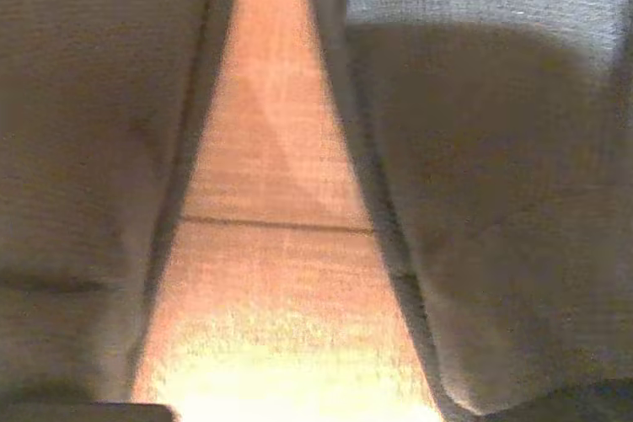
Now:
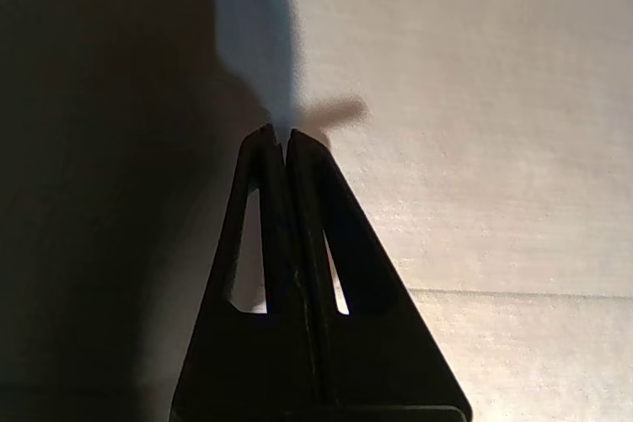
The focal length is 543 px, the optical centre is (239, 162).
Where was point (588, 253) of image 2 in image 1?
out of view
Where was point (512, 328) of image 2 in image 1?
out of view
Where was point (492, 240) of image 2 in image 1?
out of view
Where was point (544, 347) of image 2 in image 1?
out of view
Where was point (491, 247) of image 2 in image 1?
out of view
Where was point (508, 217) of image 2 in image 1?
out of view
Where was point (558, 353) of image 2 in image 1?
out of view
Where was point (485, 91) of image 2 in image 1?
out of view
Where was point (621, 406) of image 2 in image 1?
out of view
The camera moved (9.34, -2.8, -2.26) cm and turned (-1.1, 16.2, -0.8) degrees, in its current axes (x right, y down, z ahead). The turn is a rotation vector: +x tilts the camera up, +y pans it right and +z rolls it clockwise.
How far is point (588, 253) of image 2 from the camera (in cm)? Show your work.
Match in image 1: out of view, so can't triangulate
Estimated depth ≈ 20.7 cm
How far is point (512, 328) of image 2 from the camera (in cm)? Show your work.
Match in image 1: out of view, so can't triangulate
Estimated depth ≈ 20.0 cm
